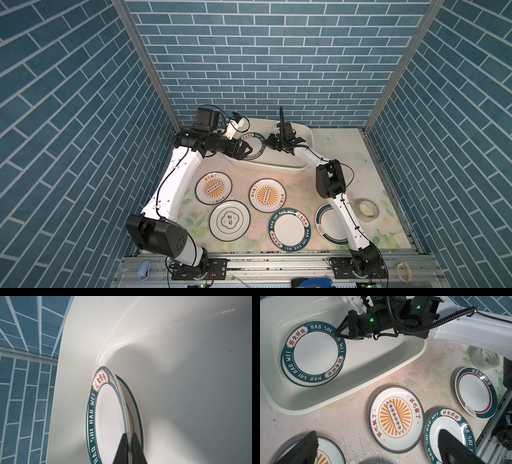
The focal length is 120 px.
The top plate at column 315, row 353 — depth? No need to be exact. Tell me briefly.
Looks like 40cm.
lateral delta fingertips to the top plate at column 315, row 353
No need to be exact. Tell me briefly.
Roughly 19cm left.
